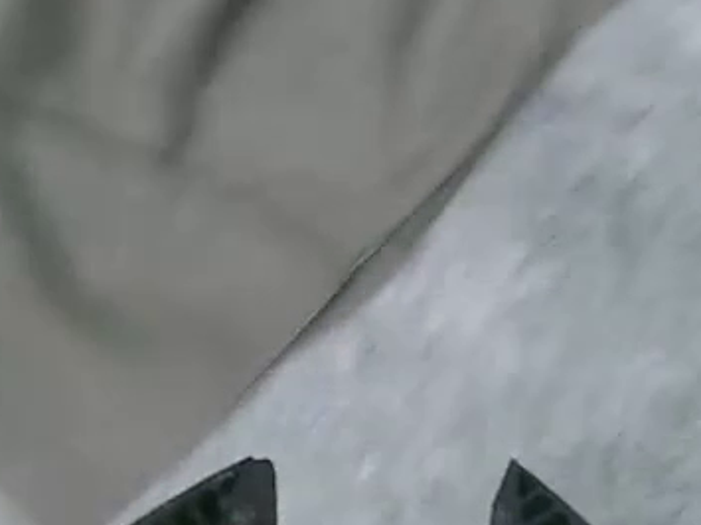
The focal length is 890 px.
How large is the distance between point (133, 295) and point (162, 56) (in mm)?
55

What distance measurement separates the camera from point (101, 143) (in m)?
0.203

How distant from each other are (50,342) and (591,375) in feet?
0.443

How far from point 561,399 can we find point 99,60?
0.452 feet

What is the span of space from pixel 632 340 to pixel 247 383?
0.097 m

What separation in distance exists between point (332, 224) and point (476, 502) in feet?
0.280

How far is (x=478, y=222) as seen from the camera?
0.701 ft

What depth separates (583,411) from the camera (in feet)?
0.751

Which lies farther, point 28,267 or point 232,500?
point 28,267

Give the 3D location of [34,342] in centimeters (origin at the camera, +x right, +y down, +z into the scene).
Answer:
(-7.6, 1.9, 21.3)

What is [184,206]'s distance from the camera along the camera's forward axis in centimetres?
20.8

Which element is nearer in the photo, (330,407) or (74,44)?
(74,44)

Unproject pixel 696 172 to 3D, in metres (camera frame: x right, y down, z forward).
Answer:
(0.082, -0.021, 0.215)

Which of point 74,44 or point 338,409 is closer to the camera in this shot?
point 74,44

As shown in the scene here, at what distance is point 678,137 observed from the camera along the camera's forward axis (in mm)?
213

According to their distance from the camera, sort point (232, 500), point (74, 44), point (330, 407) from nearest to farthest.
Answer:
point (232, 500) < point (74, 44) < point (330, 407)

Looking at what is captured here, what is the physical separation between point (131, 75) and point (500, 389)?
0.382 ft

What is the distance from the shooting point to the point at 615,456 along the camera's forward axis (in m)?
0.233

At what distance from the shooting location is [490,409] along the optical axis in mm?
227

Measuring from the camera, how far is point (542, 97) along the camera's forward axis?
0.208 m

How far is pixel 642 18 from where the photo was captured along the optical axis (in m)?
0.205

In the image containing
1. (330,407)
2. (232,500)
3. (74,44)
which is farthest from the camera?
(330,407)

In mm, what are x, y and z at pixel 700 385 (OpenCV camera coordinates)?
(90, 32, 230)
